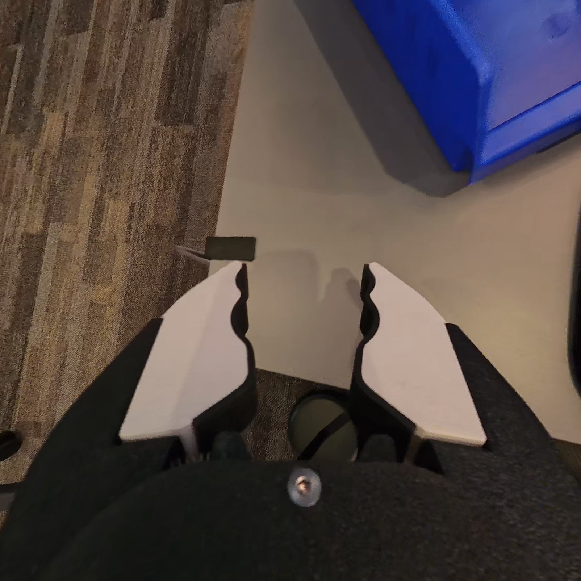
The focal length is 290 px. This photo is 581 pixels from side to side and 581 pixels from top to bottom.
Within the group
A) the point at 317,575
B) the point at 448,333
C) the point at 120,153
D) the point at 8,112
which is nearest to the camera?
the point at 317,575

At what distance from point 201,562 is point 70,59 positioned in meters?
2.115

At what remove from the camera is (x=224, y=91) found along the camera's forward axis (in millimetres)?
1139

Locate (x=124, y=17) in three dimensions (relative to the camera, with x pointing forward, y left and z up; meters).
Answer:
(1.358, 0.749, 1.256)

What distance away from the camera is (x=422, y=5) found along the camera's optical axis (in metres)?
0.116

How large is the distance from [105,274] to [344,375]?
1.349m

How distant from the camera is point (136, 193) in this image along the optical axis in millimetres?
1255

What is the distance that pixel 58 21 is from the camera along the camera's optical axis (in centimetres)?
151.9

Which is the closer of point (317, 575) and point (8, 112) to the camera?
point (317, 575)

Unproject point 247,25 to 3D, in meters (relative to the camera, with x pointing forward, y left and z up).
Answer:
(1.125, 0.160, 1.036)

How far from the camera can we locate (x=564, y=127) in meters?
0.133

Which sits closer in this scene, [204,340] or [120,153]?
[204,340]

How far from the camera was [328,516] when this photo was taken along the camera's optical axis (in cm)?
4.7

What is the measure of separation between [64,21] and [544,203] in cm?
225.7

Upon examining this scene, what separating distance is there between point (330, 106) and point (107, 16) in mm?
1865

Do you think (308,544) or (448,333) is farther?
(448,333)

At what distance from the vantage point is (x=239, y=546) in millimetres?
44

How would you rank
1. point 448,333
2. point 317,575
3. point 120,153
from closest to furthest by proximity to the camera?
1. point 317,575
2. point 448,333
3. point 120,153

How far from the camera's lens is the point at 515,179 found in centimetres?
17.7

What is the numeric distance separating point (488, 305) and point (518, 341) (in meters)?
0.027

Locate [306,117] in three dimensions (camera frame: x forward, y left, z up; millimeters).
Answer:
(229, -15, 139)

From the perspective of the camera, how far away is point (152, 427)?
2.54 inches

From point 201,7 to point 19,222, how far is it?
129.2cm
